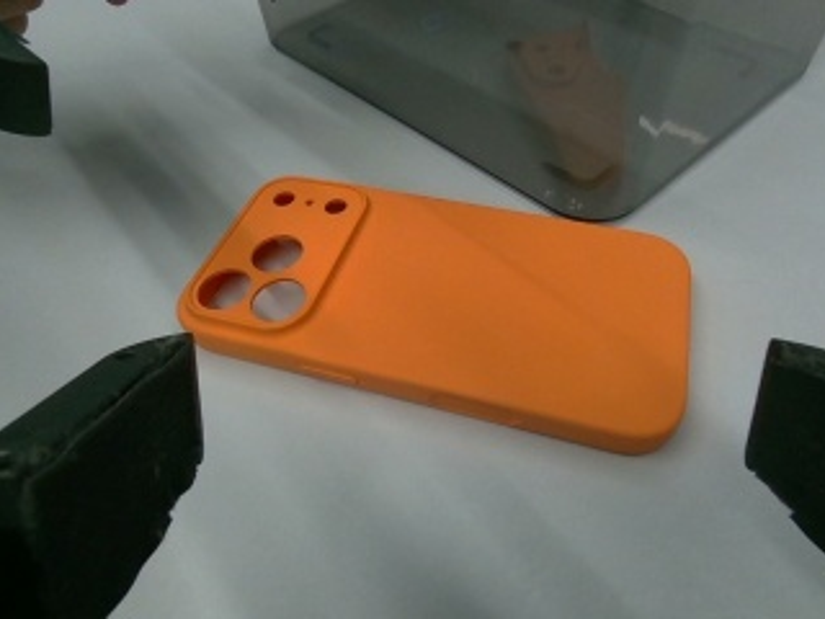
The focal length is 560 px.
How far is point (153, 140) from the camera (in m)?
0.255
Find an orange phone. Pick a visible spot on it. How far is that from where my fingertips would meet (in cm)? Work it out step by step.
Where the fingertips would meet: at (461, 352), depth ≈ 11.2 cm
Orange phone: at (498, 315), depth ≈ 16.3 cm
Forward = object depth − fingertip depth = 16.3 − 11.2 = 5.1 cm
Right of the fingertips ≈ 1.5 cm
Down from the fingertips ≈ -0.7 cm
Total distance = √(forward² + right² + down²) = √(5.1² + 1.5² + (-0.7)²) = 5.4 cm
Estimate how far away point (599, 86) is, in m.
0.164
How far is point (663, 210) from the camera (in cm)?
20.1
